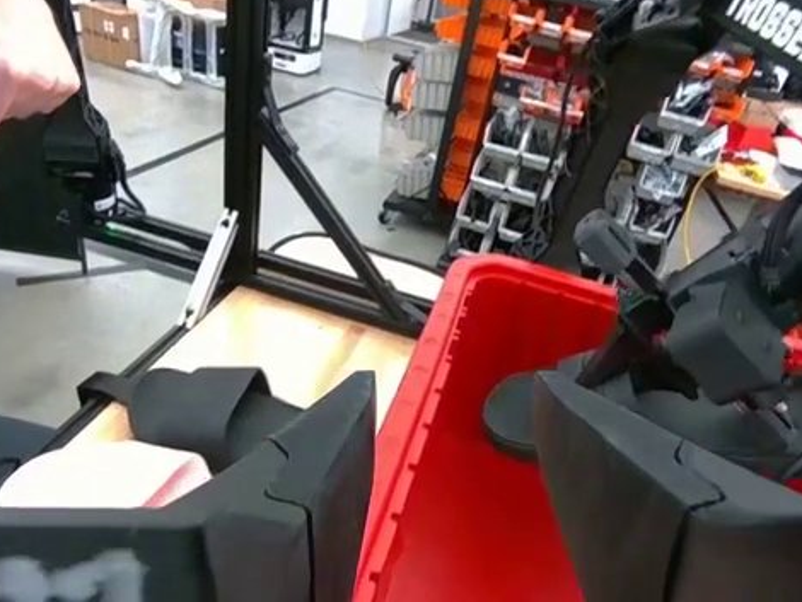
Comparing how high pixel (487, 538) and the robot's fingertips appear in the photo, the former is lower.
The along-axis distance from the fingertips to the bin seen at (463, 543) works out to 26.1 cm.
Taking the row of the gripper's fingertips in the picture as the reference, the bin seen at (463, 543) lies below it.
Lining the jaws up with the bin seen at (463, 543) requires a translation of 4.1 cm to the right and 29.7 cm down.
